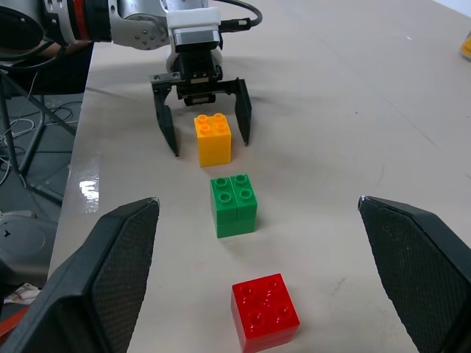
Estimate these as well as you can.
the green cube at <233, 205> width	3 centimeters.
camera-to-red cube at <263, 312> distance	16 centimeters.
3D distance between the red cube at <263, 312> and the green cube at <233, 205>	8 centimeters.
